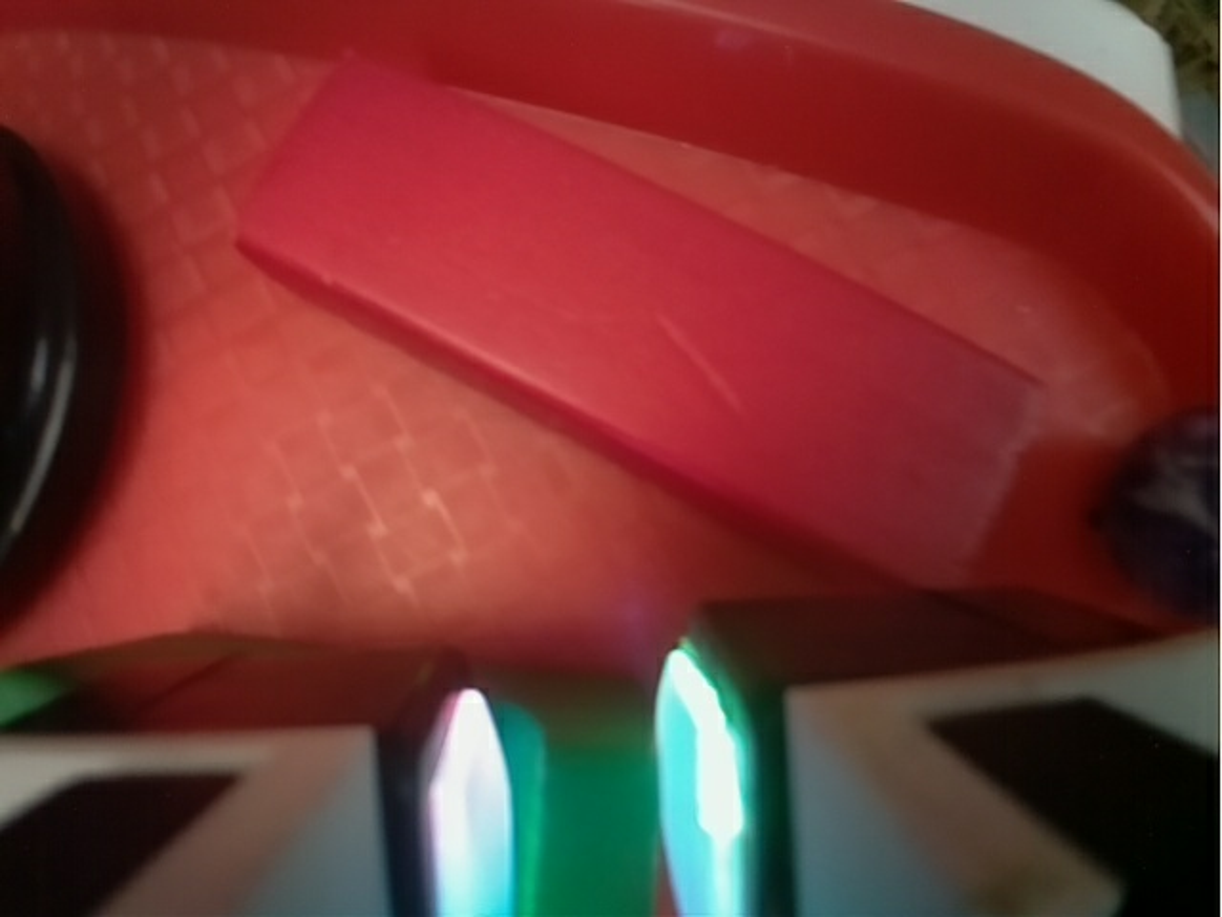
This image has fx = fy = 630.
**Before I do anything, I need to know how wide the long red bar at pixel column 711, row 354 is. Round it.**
About 3 centimetres.

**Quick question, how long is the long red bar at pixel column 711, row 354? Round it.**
About 9 centimetres.

